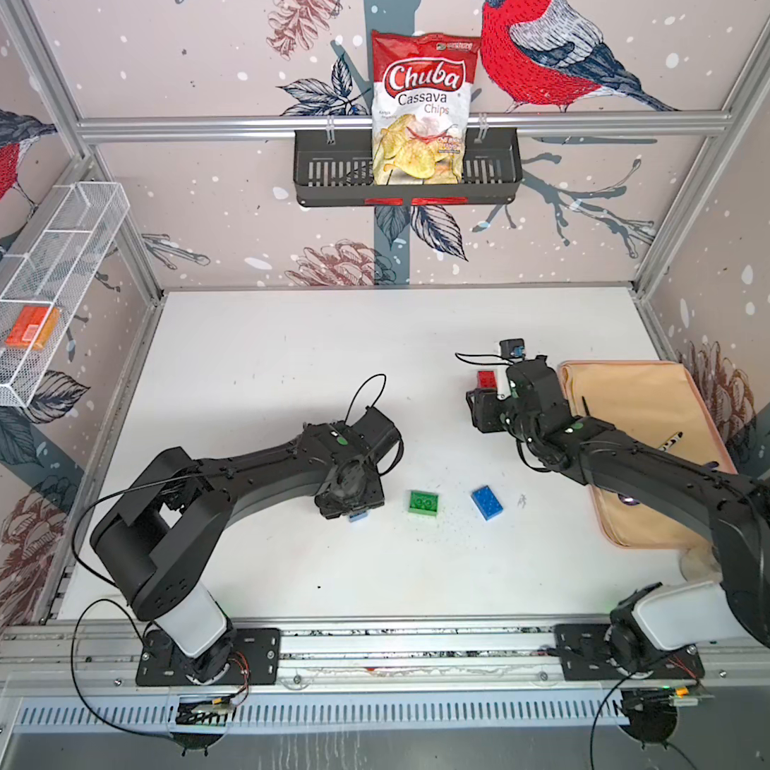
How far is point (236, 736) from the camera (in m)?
0.697
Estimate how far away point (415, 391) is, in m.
1.065
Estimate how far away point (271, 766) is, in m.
0.671
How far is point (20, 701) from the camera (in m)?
0.720
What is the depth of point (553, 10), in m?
0.841
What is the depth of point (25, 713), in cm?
70.9
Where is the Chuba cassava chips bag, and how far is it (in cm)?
(422, 83), 86.4 cm
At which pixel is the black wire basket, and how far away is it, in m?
(332, 167), 0.963 m
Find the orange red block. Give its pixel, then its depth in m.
(32, 327), 0.723 m
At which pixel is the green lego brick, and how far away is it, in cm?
(423, 503), 89.4 cm
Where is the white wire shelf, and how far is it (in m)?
(0, 357), 0.716 m
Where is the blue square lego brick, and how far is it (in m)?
(487, 503), 0.877 m
